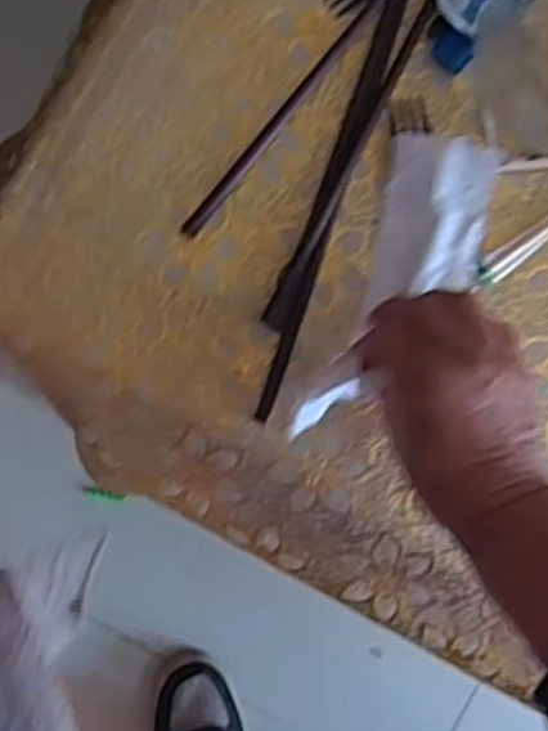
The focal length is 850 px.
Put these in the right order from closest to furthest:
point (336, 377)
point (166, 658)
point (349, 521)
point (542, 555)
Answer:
point (542, 555), point (336, 377), point (349, 521), point (166, 658)

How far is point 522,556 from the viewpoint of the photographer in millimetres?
339

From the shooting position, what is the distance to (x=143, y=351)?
0.43 metres

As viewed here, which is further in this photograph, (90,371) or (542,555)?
(90,371)

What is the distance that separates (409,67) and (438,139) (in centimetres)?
4.8

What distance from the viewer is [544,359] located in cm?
45.5

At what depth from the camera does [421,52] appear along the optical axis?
438 millimetres

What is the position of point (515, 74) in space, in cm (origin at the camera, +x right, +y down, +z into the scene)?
(12.5, -15.2, 44.0)

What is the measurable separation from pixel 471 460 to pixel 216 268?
6.37 inches

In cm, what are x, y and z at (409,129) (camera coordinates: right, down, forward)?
(7.0, -12.2, 43.3)

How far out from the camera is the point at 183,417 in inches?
16.95

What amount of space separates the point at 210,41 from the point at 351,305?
0.15m

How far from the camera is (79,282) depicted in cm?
42.0

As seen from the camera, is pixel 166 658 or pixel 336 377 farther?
pixel 166 658

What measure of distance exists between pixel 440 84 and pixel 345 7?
0.06 m

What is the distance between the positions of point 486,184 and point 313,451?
0.528ft

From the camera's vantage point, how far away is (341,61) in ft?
1.43

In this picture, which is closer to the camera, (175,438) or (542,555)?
(542,555)

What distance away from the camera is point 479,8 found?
42.6cm

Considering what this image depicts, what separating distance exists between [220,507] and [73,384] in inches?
3.94

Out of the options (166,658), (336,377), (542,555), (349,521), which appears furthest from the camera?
(166,658)

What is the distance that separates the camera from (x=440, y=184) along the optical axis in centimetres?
42.1

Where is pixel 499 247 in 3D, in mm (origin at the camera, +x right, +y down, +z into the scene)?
(118, -62, 444)
